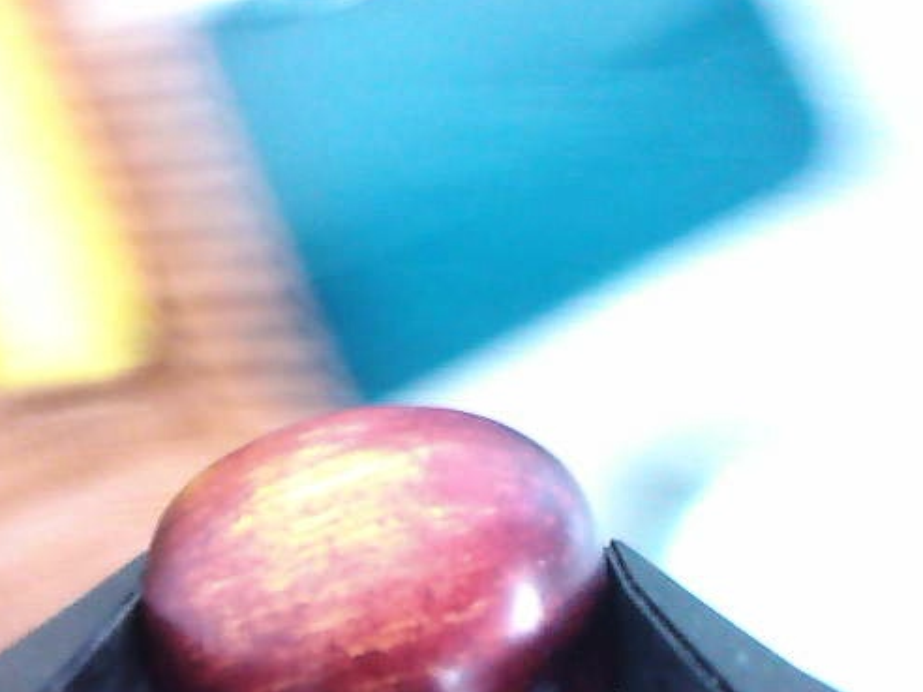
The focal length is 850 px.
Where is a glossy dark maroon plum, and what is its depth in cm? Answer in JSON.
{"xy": [376, 582], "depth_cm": 9.5}
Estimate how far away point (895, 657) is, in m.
0.333
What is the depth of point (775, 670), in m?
0.086
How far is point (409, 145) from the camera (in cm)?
32.2
